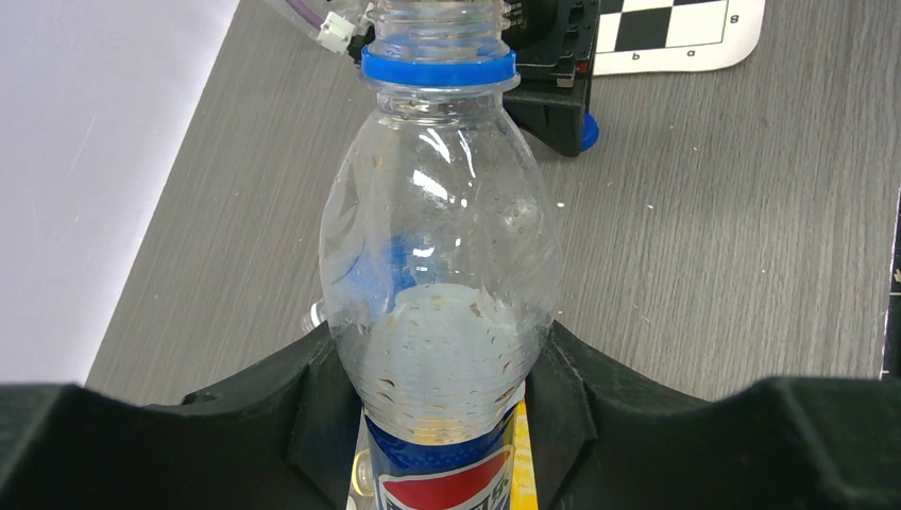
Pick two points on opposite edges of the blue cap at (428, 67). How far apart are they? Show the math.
Actual span ~ 2.8 cm
Endpoints: (361, 66), (514, 69)
Span in the image = sqrt((514 - 361)**2 + (69 - 66)**2) = 153 px
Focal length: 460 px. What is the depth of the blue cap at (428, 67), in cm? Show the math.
Distance = focal length * actual span / span in the image = 460 * 2.8 / 153 = 8.4 cm
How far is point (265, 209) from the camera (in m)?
0.486
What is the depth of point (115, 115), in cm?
54.7
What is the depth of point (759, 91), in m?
0.303
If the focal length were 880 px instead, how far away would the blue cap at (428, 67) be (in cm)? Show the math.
Distance = focal length * actual span / span in the image = 880 * 2.8 / 153 = 16.1 cm
